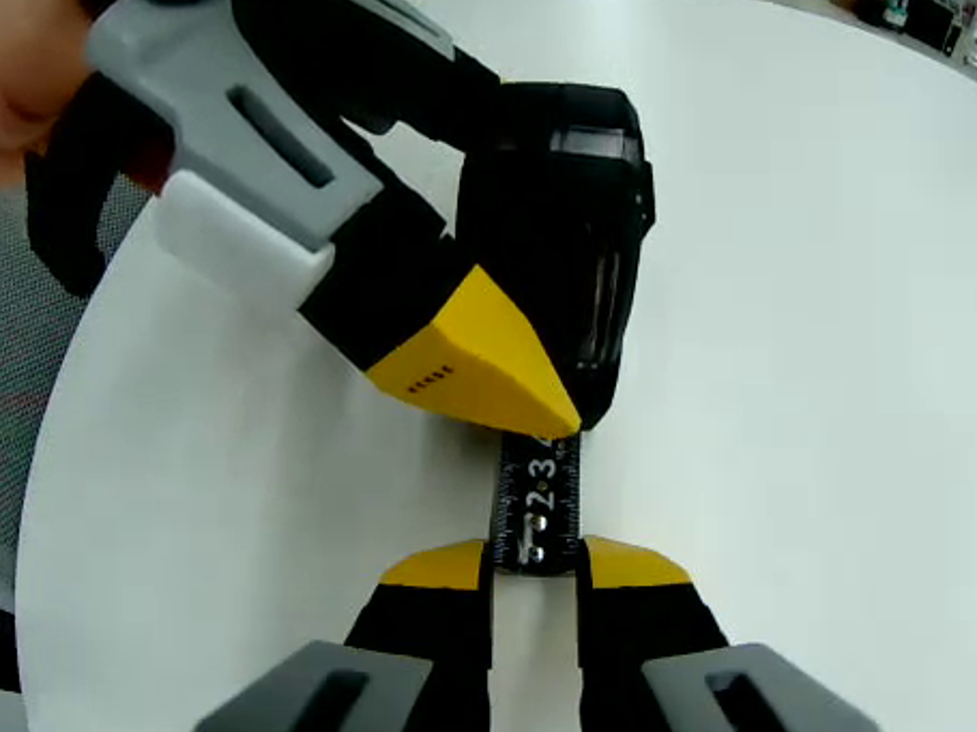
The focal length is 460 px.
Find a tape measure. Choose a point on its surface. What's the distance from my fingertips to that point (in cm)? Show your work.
Where the fingertips would meet: at (554, 532), depth: about 12.5 cm
Tape measure: at (535, 520), depth: about 11.3 cm
Forward = object depth - fingertip depth = 11.3 - 12.5 = -1.2 cm
Right of the fingertips: about -0.5 cm
Down from the fingertips: about -1.0 cm
Distance = sqrt(forward^2 + right^2 + down^2) = sqrt((-1.2)^2 + (-0.5)^2 + (-1.0)^2) = 1.6 cm
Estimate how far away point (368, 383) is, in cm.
15.6
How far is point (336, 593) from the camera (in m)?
0.116
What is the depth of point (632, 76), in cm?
27.0
